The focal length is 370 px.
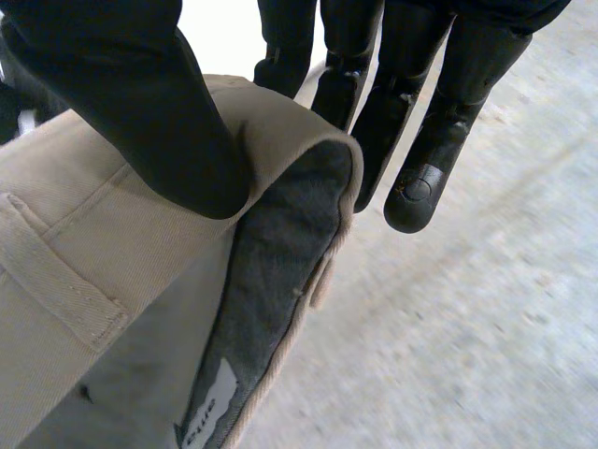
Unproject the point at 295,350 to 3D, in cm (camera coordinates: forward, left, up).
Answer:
(70.7, 0.0, -24.8)

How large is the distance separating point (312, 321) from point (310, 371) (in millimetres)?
92

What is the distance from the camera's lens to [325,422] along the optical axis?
639 mm

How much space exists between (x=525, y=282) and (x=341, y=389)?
0.361 meters

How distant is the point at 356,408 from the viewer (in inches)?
24.74

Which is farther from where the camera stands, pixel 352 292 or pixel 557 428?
pixel 352 292

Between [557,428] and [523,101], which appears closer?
[557,428]

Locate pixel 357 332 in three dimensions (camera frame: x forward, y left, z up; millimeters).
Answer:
(677, -114, -204)

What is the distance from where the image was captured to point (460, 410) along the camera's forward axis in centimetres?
57.0

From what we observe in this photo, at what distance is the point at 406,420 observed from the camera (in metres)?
0.593

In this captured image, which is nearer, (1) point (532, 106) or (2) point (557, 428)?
(2) point (557, 428)

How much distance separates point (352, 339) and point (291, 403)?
163 mm

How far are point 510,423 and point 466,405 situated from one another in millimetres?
60

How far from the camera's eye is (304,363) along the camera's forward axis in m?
0.693

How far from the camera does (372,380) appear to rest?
2.088 feet

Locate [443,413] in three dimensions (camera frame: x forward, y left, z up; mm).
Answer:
(577, -233, -304)

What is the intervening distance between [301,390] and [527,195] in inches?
21.36

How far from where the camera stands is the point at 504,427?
54.1 centimetres

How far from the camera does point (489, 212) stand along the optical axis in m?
0.670

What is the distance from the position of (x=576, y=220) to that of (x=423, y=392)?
1.261ft

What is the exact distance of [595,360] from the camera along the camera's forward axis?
20.86 inches
